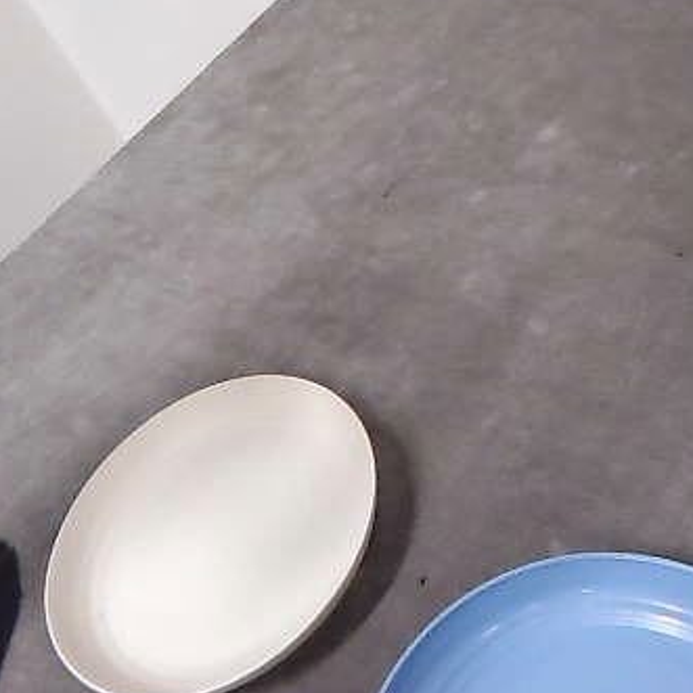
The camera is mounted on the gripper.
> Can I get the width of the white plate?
19.9 centimetres
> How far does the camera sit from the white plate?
53.3 centimetres
